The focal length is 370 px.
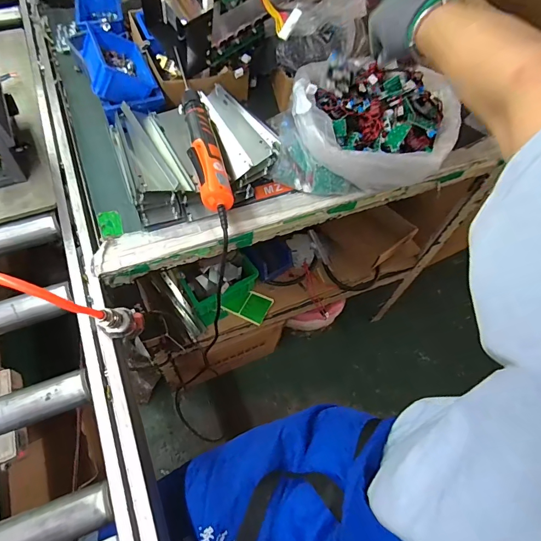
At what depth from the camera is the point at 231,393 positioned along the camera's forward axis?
1144mm

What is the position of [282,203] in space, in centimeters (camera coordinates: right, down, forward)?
(1.8, -11.0, 61.8)

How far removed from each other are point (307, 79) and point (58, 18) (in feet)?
2.154

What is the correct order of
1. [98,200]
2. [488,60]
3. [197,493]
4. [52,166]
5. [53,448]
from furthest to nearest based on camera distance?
1. [53,448]
2. [52,166]
3. [98,200]
4. [197,493]
5. [488,60]

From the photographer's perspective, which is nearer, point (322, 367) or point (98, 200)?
point (98, 200)

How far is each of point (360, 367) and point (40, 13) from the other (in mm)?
1345

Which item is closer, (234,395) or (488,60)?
(488,60)

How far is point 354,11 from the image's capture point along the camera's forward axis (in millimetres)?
684

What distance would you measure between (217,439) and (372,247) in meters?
0.728

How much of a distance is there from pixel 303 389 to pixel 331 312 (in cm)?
27.3

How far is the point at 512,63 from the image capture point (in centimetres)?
29.9

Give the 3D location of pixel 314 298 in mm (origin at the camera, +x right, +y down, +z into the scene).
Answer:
(113, 76, 991)

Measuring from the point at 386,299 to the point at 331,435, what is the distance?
81.6cm

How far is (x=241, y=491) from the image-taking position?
0.473 m

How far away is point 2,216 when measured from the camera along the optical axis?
57.5 cm

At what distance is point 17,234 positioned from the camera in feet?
1.873

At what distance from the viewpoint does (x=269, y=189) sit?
634 mm

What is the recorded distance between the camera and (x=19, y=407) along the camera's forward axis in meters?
0.432

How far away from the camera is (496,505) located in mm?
189

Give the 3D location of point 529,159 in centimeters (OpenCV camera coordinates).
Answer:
(16.1, -6.9, 25.2)

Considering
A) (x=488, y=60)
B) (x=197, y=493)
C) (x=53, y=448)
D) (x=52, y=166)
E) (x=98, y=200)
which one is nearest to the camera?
(x=488, y=60)

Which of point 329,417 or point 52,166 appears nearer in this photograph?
point 329,417

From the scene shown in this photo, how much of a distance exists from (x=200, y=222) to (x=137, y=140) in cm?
16.3
